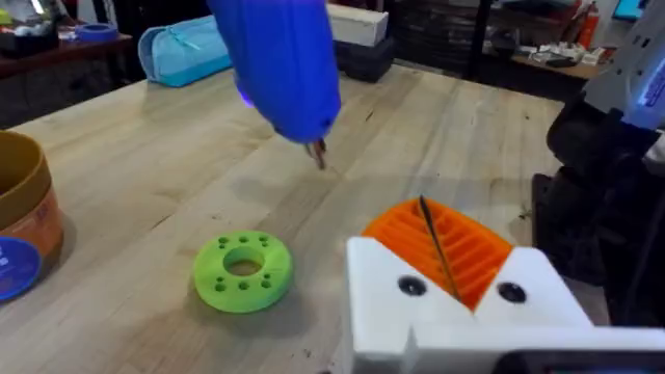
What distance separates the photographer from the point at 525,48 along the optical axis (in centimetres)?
183.2

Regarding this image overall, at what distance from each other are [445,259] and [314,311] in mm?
228

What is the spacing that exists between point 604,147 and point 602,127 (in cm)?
1.9

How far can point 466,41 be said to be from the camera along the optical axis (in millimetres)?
1759

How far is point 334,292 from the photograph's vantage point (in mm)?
358

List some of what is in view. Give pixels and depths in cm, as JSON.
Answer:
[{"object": "orange bucket", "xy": [21, 234], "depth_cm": 30.5}]

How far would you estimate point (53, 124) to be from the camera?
56.1 cm

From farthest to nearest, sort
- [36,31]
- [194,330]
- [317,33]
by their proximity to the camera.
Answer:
[36,31]
[194,330]
[317,33]

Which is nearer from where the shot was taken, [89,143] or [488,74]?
[89,143]

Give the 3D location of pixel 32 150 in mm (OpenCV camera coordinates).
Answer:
(-278, -38, 355)

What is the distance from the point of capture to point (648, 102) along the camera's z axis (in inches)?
13.01

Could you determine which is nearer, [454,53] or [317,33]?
[317,33]

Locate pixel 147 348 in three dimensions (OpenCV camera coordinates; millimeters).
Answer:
(-143, 124, 297)

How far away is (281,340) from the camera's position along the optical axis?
12.31 inches

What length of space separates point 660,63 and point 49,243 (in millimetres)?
549

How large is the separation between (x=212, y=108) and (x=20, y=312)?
422mm

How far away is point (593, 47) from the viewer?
76.15 inches

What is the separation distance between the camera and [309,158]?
1.809 ft
